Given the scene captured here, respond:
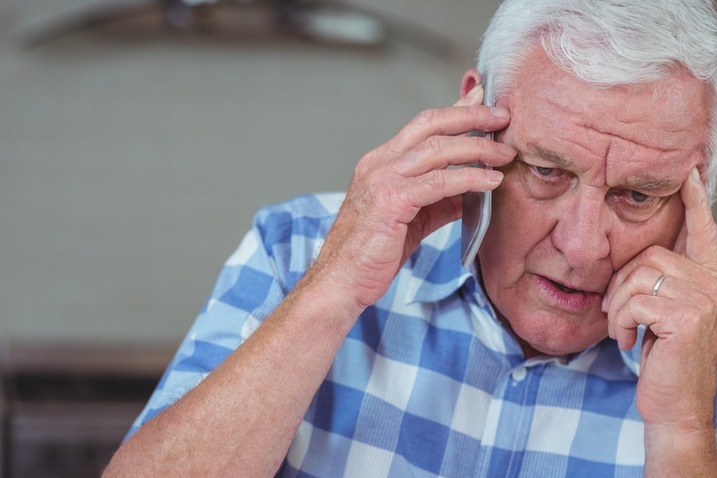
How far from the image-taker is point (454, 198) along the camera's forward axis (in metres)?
1.27

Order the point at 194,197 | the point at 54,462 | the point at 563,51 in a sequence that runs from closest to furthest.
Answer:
the point at 563,51, the point at 54,462, the point at 194,197

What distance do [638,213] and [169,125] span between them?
7.76 feet

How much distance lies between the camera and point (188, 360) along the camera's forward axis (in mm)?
1290

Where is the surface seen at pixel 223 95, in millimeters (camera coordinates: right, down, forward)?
(-422, -449, 3416)

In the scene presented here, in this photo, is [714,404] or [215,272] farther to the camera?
[215,272]

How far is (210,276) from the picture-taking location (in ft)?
11.3

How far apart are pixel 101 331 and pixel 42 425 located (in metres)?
0.57

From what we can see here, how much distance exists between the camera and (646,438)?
48.9 inches

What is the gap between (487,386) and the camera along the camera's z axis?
134 cm

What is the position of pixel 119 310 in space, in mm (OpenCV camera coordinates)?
(-752, 226, 3432)

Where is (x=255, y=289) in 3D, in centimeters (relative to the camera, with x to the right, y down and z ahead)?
(-12, 6, 131)

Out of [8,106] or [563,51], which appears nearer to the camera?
[563,51]

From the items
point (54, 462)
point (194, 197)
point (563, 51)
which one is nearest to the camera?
point (563, 51)

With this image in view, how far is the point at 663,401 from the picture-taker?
122cm

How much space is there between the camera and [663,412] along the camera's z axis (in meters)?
1.22

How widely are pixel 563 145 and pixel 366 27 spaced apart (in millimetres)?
2202

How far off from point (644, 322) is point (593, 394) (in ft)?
0.61

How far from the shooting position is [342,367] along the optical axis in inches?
52.4

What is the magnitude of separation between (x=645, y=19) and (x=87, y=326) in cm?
259

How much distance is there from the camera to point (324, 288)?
1.18 meters

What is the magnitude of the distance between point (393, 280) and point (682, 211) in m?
0.36
